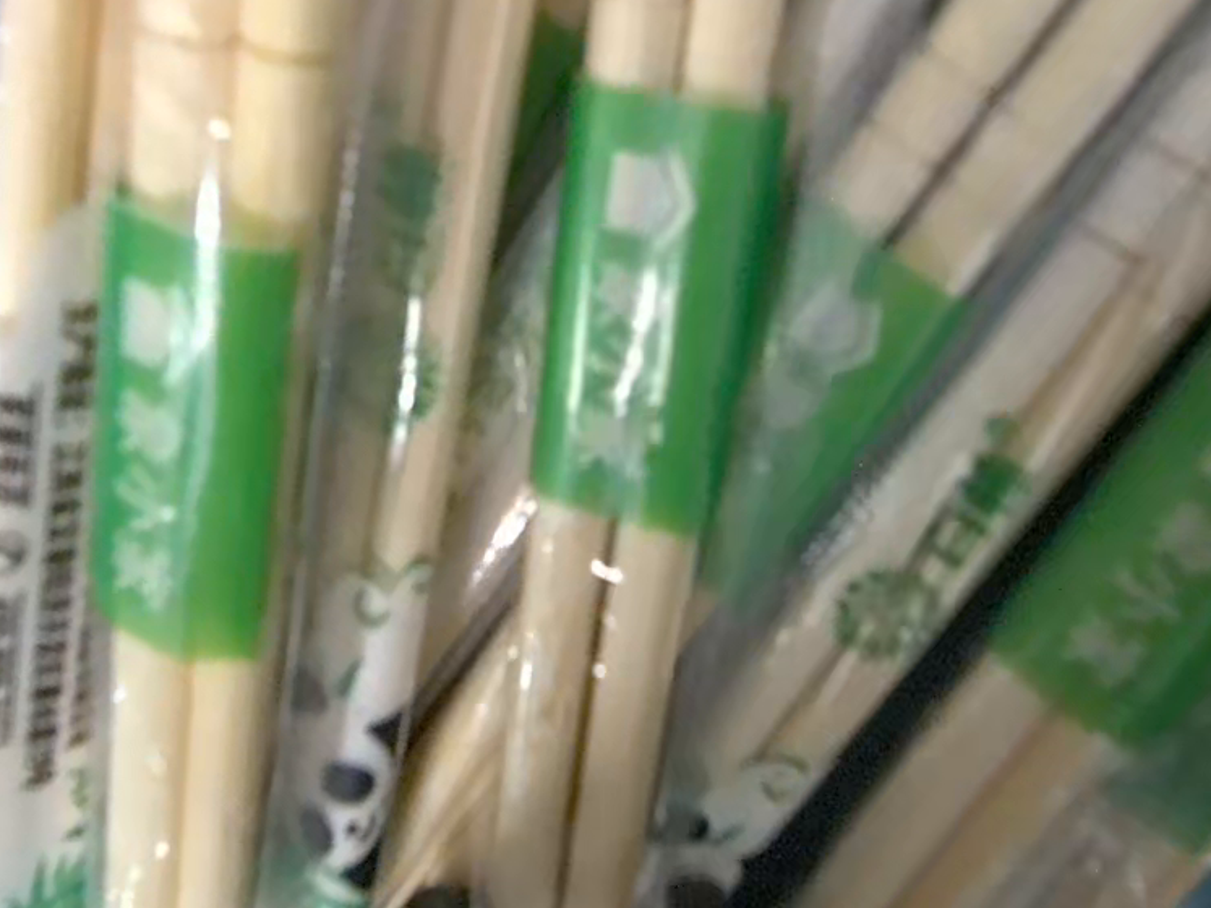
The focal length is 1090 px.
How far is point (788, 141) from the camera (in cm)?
6.9
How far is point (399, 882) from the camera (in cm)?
8.7
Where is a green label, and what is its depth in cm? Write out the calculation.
Pixel: (671, 169)
Endpoints: (623, 516), (682, 100)
Size in the image = sqrt((682 - 623)^2 + (516 - 100)^2) = 420 px
Actual size ≈ 2.6 cm
Depth = focal length * actual size / size in the image = 1090 * 2.6 / 420 = 6.7 cm
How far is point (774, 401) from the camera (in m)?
0.075
